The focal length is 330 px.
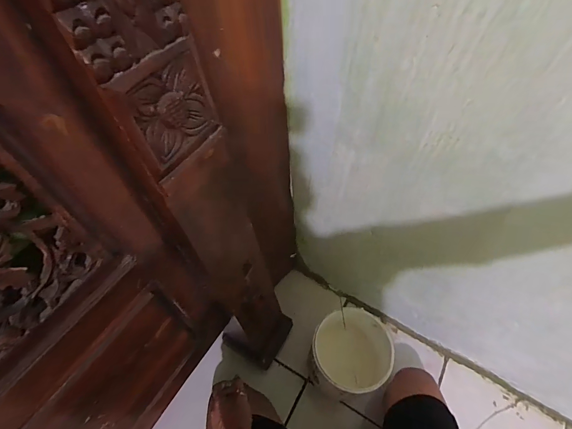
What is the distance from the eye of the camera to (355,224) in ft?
2.432

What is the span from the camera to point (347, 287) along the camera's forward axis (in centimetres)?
96.3

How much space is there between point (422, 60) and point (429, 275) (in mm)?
483

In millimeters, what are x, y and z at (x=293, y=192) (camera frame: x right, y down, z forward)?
(17, -52, 771)

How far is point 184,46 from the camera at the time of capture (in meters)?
0.320

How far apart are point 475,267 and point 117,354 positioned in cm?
63.1

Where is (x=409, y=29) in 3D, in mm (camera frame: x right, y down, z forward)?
(148, -221, 392)

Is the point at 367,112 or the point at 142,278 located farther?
the point at 367,112

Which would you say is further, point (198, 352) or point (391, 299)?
point (391, 299)

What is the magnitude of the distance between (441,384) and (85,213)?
3.109ft

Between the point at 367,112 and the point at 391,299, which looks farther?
the point at 391,299

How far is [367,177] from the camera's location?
610mm

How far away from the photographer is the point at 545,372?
2.480 ft

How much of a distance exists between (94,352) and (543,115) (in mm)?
616

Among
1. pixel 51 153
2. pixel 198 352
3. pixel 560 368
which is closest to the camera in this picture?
pixel 51 153

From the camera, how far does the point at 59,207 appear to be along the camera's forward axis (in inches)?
12.96

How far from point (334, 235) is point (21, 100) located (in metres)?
0.668

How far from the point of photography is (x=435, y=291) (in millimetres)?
764

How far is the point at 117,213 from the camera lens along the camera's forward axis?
1.285 ft

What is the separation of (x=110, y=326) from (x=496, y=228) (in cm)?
59.4

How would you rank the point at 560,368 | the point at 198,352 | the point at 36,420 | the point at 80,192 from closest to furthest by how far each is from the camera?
the point at 80,192 < the point at 36,420 < the point at 198,352 < the point at 560,368

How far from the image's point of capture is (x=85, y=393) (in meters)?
0.433

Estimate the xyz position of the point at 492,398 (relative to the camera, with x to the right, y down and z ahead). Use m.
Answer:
(0.546, 0.485, 0.865)
